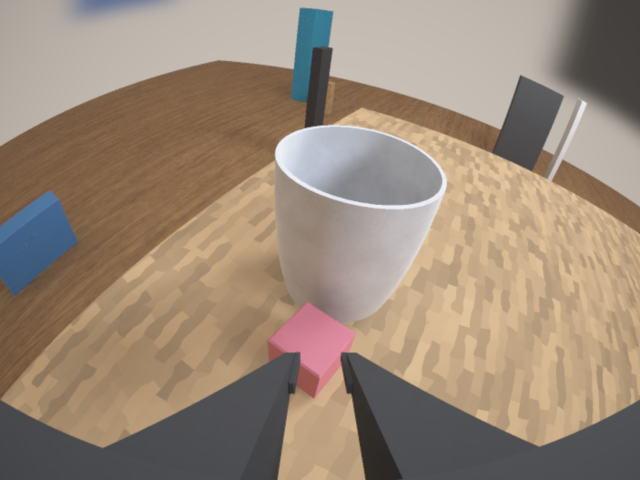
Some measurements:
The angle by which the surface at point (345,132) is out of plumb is 1 degree.
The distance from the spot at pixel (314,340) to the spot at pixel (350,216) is 69 millimetres.
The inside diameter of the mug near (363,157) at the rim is 94 millimetres.
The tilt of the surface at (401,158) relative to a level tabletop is 90 degrees.
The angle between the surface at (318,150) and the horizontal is 89 degrees.
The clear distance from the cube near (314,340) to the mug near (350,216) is 8 millimetres.
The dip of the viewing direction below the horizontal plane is 42 degrees.
